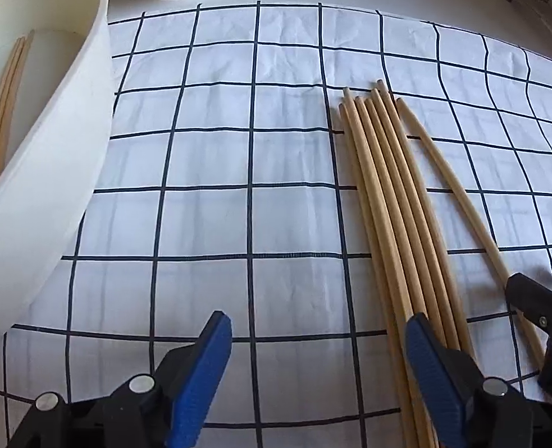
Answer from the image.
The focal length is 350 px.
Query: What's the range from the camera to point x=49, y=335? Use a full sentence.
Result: From where the picture was taken, point x=49, y=335 is about 5.6in away.
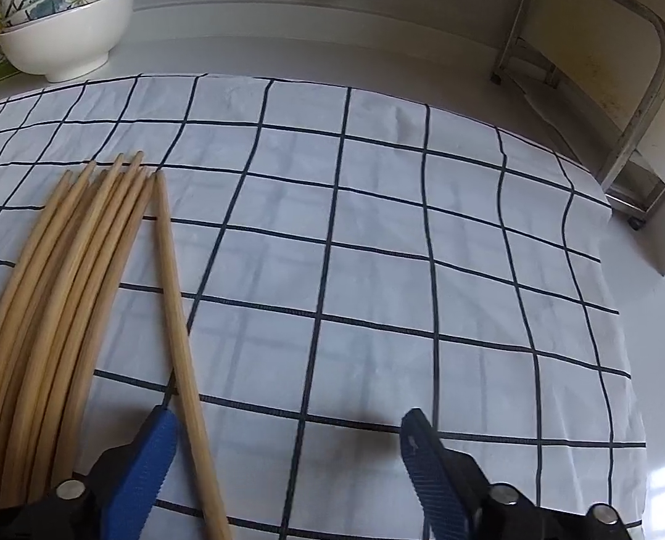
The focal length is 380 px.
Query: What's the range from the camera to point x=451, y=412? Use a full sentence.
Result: From where the picture was taken, point x=451, y=412 is about 5.0in away.
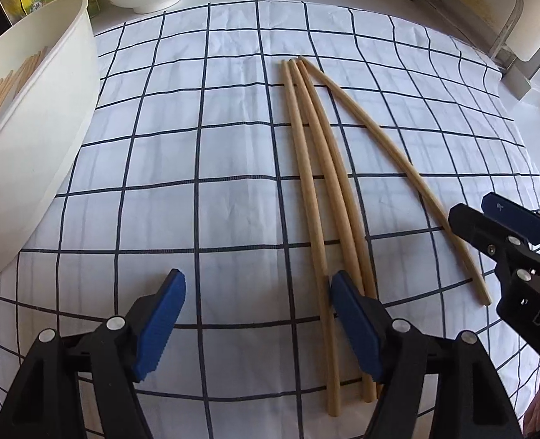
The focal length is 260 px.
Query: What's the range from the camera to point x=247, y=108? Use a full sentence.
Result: From where the picture was taken, point x=247, y=108 is about 6.2in away.
